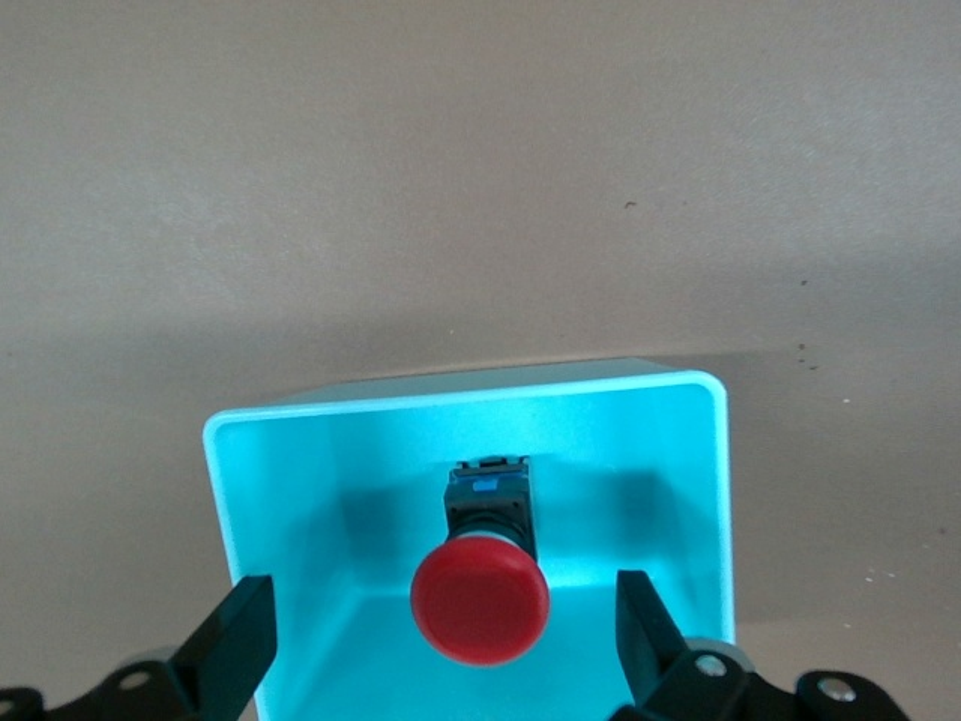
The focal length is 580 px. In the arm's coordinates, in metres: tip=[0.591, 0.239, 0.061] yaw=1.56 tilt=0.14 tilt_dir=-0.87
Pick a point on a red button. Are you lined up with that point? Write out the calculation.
Red button: at (481, 603)
Where the gripper would land: (448, 587)
Error right in the image: about 0.011 m
Error up in the image: about 0.002 m
Image right, in the arm's axes = (cos(yaw), sin(yaw)) = (cos(1.56), sin(1.56)) = (0.011, 1.000)
Image up, in the arm's axes = (-sin(yaw), cos(yaw)) = (-1.000, 0.011)
Move = error right * image right + error up * image up = 0.011 * (0.011, 1.000) + 0.002 * (-1.000, 0.011) = (-0.002, 0.011) m
Goal = tip + move = (0.591, 0.239) + (-0.002, 0.011) = (0.589, 0.250) m
Distance to move = sqrt((-0.002)^2 + 0.011^2) = 0.011 m
Lined up (within 0.02 m)? 0.011 < 0.02, so yes
